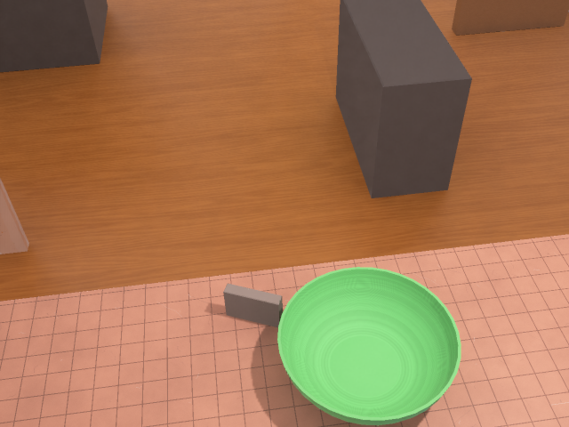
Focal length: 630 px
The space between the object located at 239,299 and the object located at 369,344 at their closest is 0.6in.
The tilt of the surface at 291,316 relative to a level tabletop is 72 deg.
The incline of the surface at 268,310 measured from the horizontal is 90 deg.
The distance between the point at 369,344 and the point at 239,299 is 6.0in.
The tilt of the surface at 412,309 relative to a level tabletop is 54 deg.
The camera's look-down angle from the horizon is 44 deg.
